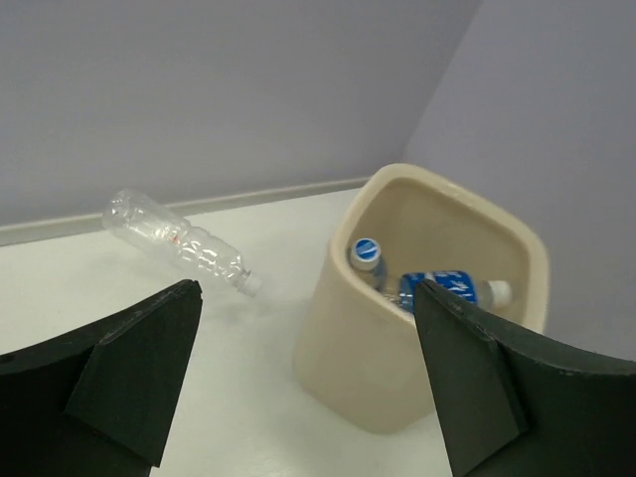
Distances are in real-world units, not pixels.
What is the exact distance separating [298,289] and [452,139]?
15.25 inches

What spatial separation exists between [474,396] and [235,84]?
55.4cm

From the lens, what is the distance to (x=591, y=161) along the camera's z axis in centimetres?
50.5

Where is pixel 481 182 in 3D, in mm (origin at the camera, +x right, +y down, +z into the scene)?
(275, -106, 664)

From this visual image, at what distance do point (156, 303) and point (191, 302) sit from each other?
0.027m

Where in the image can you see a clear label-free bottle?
[179,243]

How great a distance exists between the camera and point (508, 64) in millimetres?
579

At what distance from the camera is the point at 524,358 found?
0.238 feet

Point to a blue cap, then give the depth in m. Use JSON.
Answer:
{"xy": [367, 249], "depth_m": 0.404}

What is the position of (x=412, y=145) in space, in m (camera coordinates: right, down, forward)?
(0.189, -0.202, 0.795)

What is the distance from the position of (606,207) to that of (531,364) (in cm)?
55.1

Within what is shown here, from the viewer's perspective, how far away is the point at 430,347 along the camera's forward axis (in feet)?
0.421

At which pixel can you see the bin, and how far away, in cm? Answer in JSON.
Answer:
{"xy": [397, 369], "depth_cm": 34.9}

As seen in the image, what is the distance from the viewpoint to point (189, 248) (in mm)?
547

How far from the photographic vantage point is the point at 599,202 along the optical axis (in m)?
0.507

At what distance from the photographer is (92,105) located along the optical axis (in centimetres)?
49.2

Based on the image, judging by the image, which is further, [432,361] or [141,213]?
[141,213]

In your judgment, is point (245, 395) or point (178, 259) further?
point (178, 259)

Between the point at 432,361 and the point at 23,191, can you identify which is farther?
the point at 23,191

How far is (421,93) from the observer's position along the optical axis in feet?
2.369
